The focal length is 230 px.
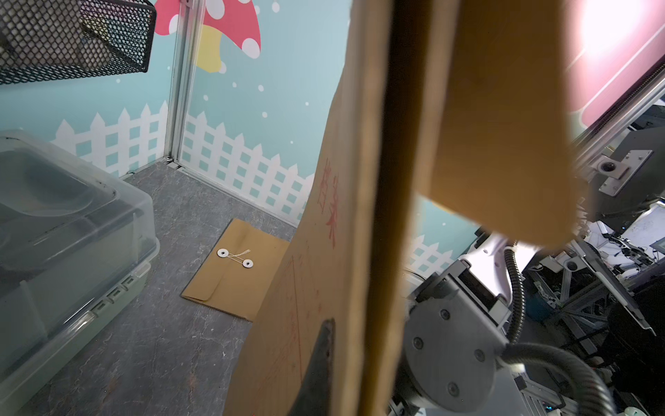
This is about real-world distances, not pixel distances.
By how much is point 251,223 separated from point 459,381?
2.052 ft

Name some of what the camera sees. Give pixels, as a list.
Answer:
- clear plastic box (71, 234)

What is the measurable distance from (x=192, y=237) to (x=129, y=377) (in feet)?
0.895

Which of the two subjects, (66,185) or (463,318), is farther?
(66,185)

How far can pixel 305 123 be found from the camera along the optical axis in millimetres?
669

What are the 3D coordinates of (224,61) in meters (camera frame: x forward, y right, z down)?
(0.619, -0.296, -0.351)

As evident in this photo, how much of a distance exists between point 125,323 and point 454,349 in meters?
0.492

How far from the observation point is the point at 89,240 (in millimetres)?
259

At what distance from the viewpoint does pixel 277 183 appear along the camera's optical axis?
77.2 centimetres

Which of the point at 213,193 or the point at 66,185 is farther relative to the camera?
the point at 213,193

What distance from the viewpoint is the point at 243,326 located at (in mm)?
467

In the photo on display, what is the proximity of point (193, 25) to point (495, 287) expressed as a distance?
794mm

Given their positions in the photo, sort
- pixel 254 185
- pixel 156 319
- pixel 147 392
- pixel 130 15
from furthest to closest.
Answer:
1. pixel 254 185
2. pixel 156 319
3. pixel 147 392
4. pixel 130 15

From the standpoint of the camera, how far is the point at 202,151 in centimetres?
75.1

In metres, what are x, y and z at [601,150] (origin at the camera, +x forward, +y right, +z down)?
(0.589, 0.675, -0.122)

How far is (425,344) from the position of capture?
14.7cm

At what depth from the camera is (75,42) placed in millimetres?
234

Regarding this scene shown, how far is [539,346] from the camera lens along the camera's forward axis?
5.05 inches
